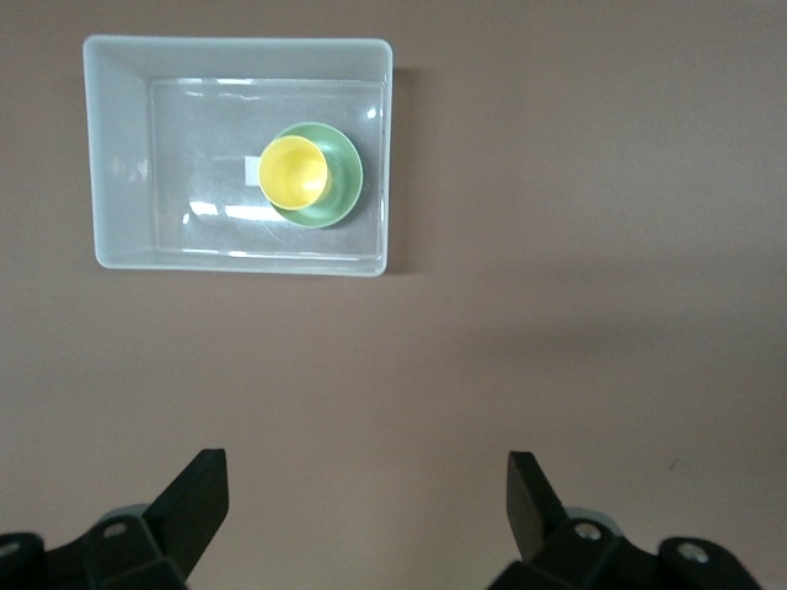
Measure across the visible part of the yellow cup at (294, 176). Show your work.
Physical size ~ 7.7 cm
Opposite edges: (294, 135), (294, 209)
Size in pixels = 209 - 135 = 74 px
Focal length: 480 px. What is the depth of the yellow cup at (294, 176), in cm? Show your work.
Distance = focal length * physical size / size in pixels = 480 * 7.7 / 74 = 49.9 cm
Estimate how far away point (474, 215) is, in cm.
59.4
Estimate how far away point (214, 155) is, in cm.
59.4
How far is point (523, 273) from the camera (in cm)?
60.2
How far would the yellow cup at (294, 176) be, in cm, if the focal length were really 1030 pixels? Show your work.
Distance = focal length * physical size / size in pixels = 1030 * 7.7 / 74 = 107.2 cm
